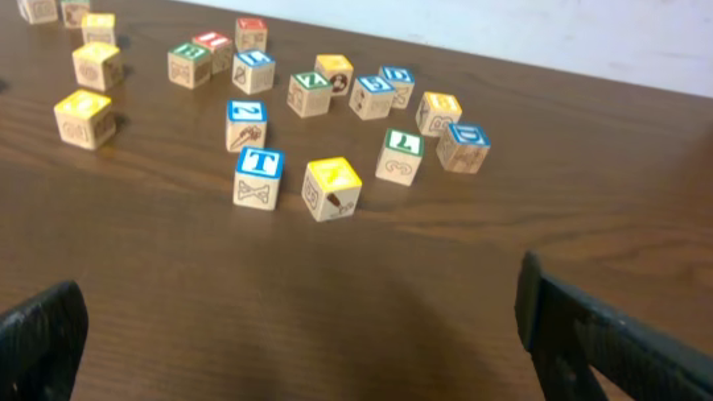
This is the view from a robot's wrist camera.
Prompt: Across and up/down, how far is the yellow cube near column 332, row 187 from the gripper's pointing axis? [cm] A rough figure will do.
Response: 2 cm right, then 6 cm down

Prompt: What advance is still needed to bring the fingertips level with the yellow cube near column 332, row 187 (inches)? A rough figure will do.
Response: 7 in

